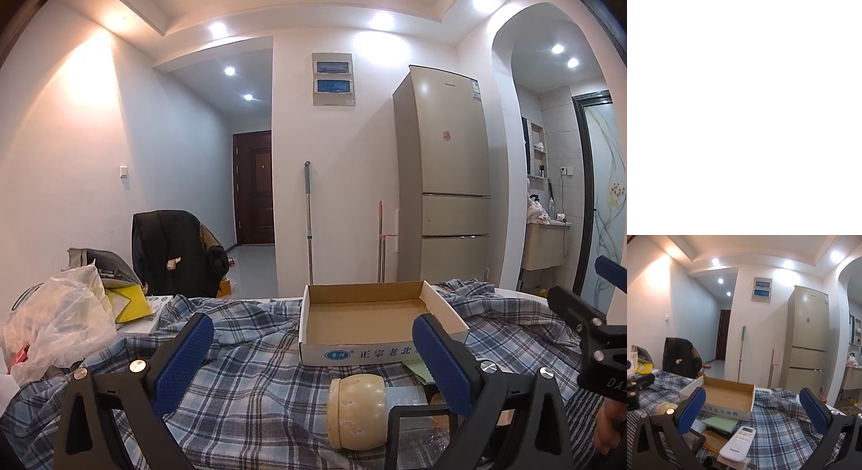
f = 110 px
Input: Give the depth of the surface at <697, 308> relative to the camera.
Output: ~2.73 m.
Input: What's the front-to-back distance from the white AUX remote near <739, 445> to the surface at <836, 393>, relative to the camera?
Output: ~1.07 m.
Input: Depth-wise, which is further back, the surface at <737, 289> or the surface at <717, 429>?
Output: The surface at <737, 289>.
Input: What's the camera depth reading for the surface at <837, 321>?
Output: ~1.19 m.
